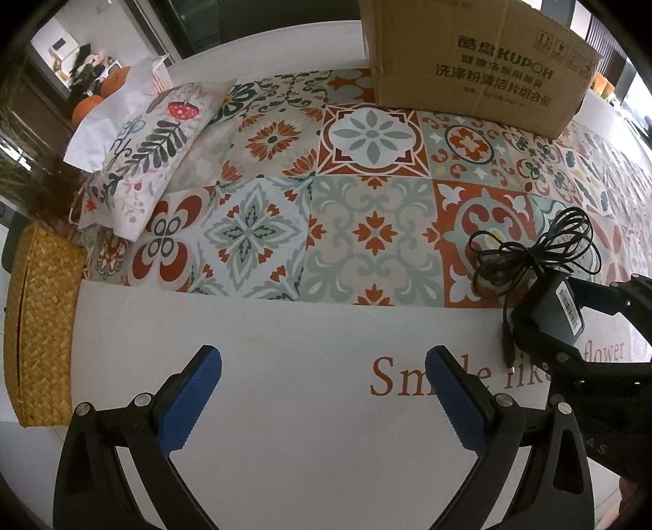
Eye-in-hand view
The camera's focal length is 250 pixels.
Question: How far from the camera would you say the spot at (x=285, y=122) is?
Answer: Around 22 cm.

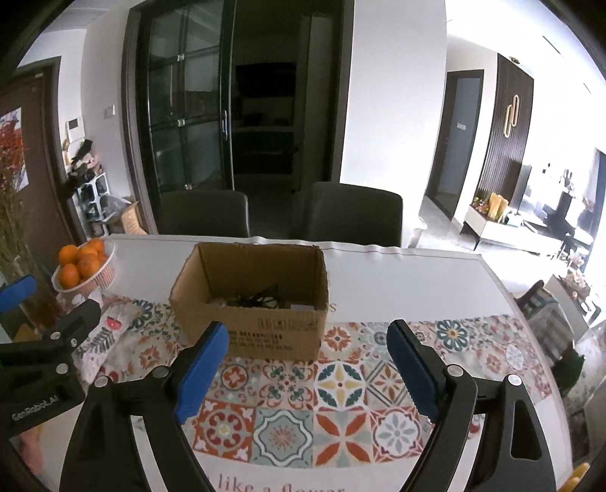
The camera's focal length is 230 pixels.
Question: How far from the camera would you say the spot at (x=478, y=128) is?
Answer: Around 183 cm.

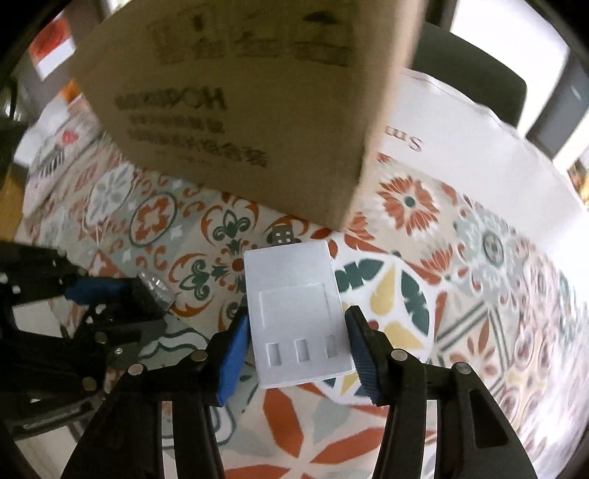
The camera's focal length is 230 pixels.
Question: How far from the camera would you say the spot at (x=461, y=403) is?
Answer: Around 5 cm.

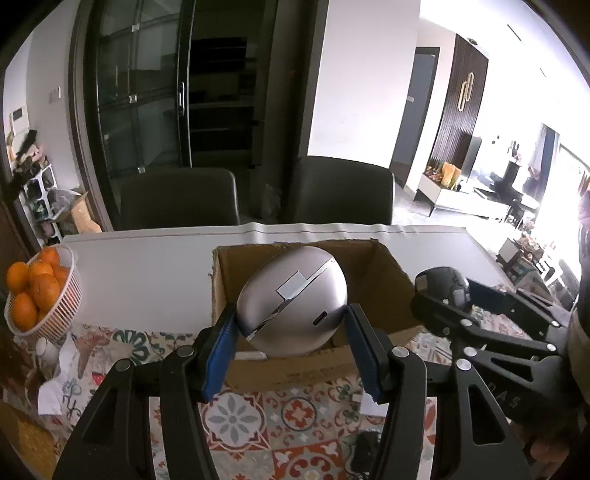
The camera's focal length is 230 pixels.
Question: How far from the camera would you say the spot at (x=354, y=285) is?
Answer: Around 38 cm.

